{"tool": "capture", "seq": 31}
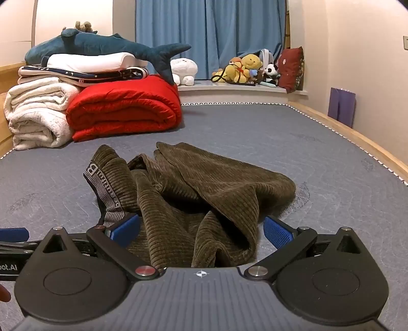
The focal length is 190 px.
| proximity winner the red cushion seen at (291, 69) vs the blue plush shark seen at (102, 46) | The blue plush shark. |
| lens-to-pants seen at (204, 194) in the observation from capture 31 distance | 36.8 cm. |
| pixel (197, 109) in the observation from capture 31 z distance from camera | 123.2 cm. |
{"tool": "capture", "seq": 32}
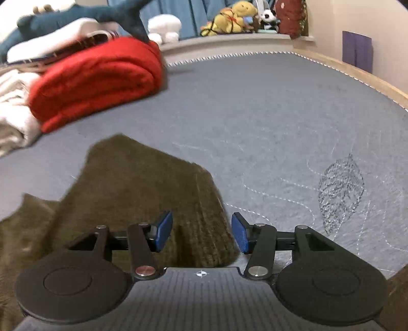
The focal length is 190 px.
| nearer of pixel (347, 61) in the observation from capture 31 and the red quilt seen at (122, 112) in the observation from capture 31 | The red quilt seen at (122, 112) in the observation from capture 31. |
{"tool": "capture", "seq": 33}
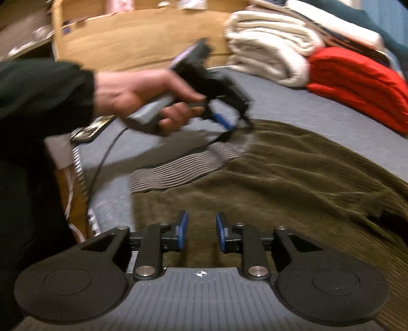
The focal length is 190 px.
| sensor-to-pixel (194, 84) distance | 28.7 cm. |
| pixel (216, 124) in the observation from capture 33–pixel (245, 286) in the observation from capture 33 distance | 45.6 cm. |
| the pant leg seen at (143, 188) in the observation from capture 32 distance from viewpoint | 21.1 cm. |
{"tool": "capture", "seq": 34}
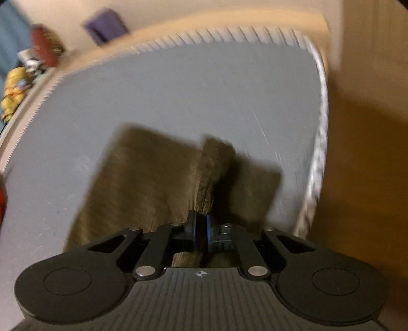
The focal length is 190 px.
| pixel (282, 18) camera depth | 34.5 cm. |
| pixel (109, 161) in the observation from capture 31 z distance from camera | 39.6 cm. |
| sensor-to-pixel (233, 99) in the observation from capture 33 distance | 29.0 cm. |
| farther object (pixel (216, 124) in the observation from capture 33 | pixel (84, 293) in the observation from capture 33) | Pixel (216, 124) in the observation from capture 33. |
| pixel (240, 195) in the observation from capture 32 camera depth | 24.1 cm. |
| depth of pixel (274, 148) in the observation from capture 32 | 30.0 cm. |
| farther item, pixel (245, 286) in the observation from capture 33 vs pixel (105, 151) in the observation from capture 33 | Pixel (105, 151) in the observation from capture 33. |
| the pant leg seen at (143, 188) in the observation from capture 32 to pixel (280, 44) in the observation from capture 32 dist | 128.7 cm. |
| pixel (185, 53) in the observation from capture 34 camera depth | 43.9 cm. |
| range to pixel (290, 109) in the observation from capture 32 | 39.5 cm. |
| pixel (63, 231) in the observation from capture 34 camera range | 30.9 cm. |
